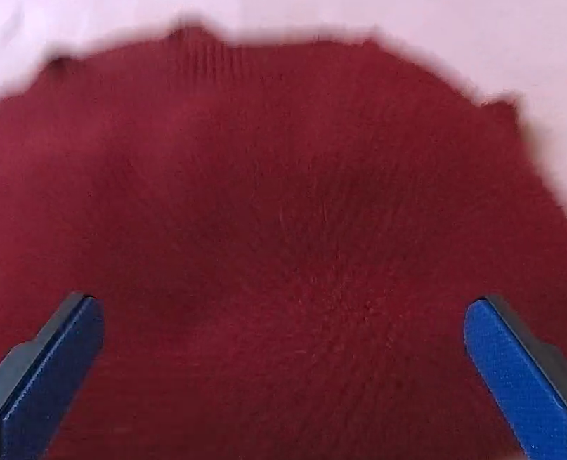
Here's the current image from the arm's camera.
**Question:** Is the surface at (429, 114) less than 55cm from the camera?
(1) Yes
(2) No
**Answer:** 1

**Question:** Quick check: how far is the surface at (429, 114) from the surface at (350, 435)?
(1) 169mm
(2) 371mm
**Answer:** 1

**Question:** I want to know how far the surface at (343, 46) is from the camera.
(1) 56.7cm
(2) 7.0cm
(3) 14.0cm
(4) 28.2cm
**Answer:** 4

